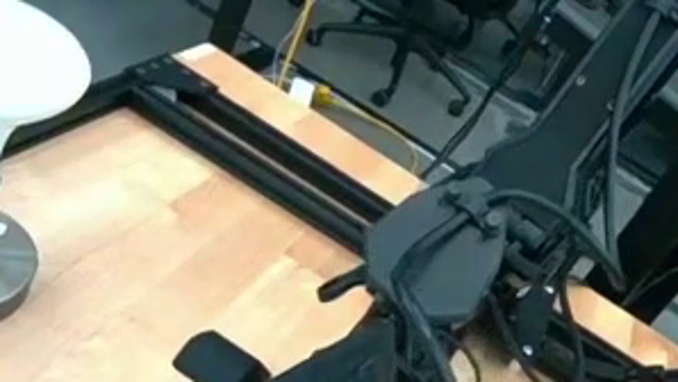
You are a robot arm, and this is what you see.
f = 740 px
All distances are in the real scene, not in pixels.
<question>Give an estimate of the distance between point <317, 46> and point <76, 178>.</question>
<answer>2250 mm</answer>
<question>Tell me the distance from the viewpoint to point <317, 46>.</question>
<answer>2799 mm or so.</answer>
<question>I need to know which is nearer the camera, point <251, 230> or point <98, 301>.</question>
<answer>Point <98, 301> is nearer the lens.</answer>
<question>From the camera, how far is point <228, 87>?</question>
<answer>It's roughly 793 mm from the lens.</answer>
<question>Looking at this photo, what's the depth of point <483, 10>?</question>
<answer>It's roughly 2710 mm from the lens.</answer>
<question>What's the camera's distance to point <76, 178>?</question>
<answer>Point <76, 178> sits about 614 mm away.</answer>
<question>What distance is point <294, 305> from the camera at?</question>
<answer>Estimated at 597 mm.</answer>
